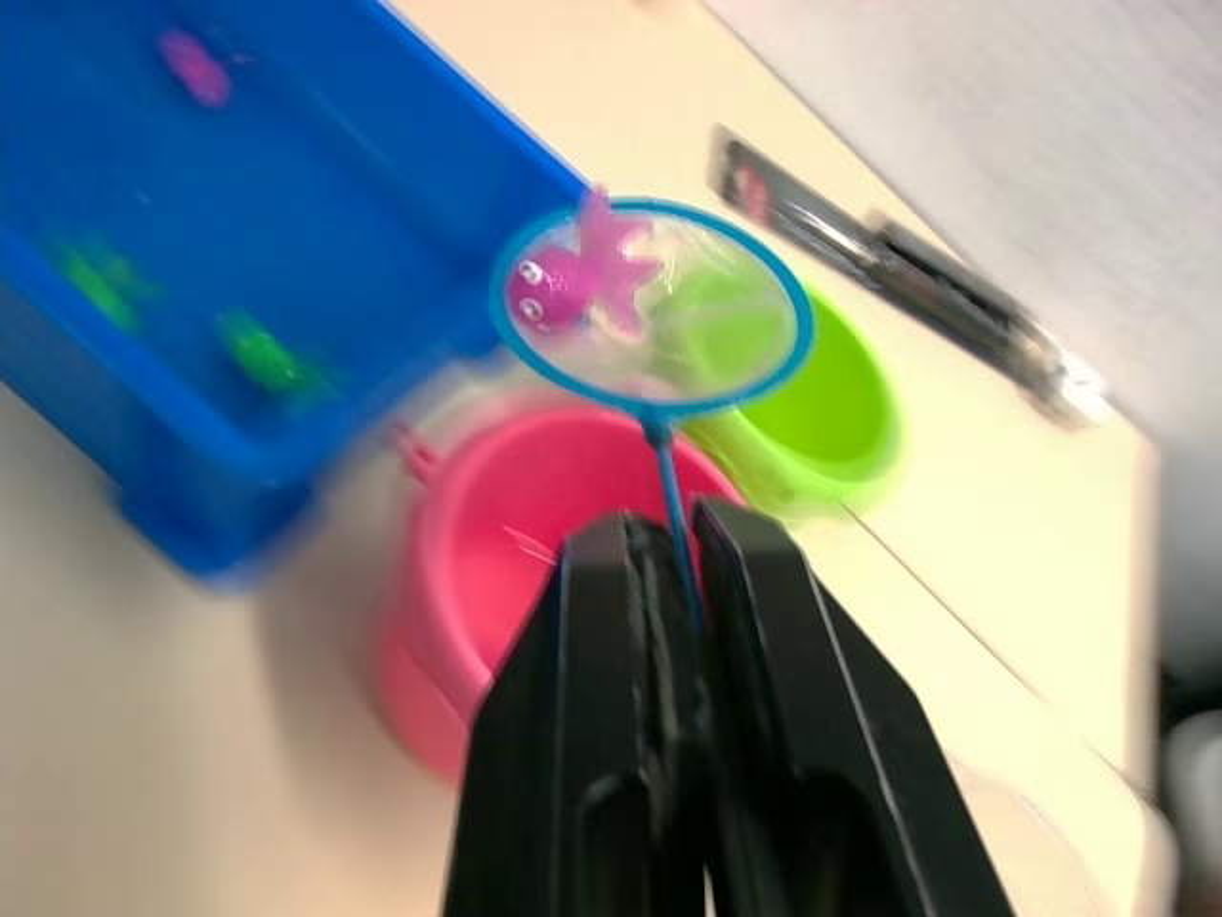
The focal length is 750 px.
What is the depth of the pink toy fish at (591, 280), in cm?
18.8
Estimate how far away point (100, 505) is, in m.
0.236
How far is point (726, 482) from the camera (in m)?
0.242
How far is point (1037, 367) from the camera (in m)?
0.621
